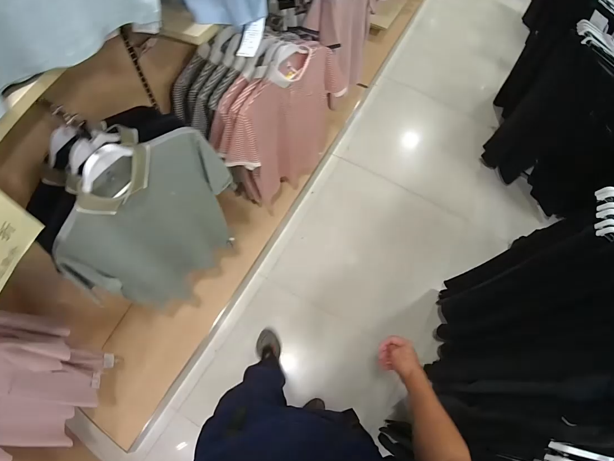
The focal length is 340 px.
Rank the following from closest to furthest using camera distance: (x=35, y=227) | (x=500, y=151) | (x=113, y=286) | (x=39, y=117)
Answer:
(x=35, y=227), (x=39, y=117), (x=113, y=286), (x=500, y=151)

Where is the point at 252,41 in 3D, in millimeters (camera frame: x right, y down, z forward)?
(-112, -401, 643)

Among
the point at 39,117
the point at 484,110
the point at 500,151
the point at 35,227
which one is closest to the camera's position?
the point at 35,227

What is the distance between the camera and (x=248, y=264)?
63.65 inches

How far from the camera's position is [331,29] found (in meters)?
1.130

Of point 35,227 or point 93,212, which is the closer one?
point 35,227

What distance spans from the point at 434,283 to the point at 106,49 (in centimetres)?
170.3

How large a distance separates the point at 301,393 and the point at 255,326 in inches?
15.30

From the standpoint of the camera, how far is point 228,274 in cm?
159.1

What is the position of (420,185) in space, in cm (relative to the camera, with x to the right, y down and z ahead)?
(66.7, -25.2, 190.8)

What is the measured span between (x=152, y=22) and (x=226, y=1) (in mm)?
248

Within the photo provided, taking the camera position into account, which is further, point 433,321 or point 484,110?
point 484,110

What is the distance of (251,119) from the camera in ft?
3.283

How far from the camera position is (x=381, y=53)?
2.227 m

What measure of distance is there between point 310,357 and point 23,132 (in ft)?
4.704

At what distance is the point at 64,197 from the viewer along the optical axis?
62.2 centimetres

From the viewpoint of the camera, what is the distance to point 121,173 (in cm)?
61.8

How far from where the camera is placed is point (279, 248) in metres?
1.691

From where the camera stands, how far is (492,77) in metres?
2.218

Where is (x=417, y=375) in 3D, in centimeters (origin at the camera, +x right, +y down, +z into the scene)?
(23.6, 30.8, 65.0)

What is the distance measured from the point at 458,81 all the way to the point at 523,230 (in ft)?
3.844

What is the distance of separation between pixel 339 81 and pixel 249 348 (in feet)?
4.071

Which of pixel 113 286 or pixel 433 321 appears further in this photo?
pixel 433 321
